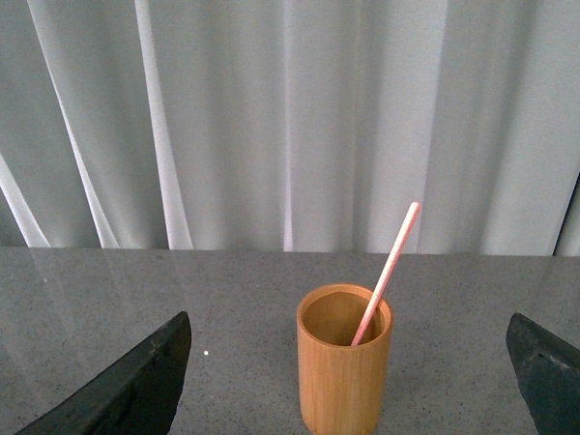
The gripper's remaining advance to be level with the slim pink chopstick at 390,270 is 18.8 centimeters.
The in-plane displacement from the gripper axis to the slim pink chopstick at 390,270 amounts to 5.9 centimeters to the right and 11.5 centimeters down.
